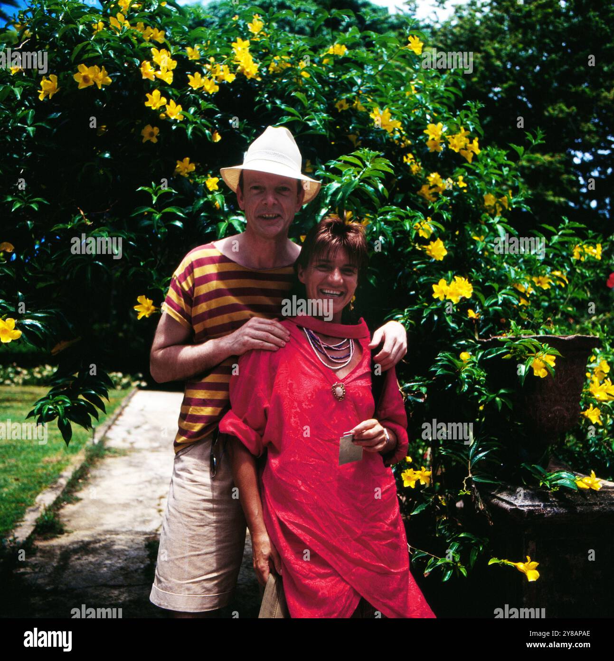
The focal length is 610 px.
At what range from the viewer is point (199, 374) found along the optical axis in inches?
86.4

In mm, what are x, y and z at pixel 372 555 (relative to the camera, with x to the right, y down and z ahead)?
(197, 679, 1848)

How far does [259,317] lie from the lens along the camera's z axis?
213cm

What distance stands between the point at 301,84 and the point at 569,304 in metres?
2.06

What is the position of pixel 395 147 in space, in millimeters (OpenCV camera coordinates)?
(434, -892, 2988)

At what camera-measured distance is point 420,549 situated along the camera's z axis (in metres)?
2.88

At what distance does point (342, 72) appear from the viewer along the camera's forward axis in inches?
117

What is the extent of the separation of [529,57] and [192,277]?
10987mm

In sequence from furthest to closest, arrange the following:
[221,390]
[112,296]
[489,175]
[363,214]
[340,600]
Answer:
1. [112,296]
2. [489,175]
3. [363,214]
4. [221,390]
5. [340,600]

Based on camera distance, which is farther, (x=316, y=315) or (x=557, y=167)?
(x=557, y=167)

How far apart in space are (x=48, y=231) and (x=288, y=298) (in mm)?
1086

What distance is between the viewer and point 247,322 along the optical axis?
202 centimetres

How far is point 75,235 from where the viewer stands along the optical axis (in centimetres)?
253

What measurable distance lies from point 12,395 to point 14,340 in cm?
877

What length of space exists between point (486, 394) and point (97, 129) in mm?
2002

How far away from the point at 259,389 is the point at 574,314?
2.41 meters

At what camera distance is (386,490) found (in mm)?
1944

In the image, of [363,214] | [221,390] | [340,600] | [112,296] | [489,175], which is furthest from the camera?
[112,296]

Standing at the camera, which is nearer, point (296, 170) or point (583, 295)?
point (296, 170)

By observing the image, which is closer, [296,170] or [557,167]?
[296,170]

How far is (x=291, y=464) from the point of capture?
6.07 feet

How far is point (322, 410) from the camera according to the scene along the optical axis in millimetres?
1885

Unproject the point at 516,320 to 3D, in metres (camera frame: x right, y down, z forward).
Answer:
(1.03, -0.05, 3.00)
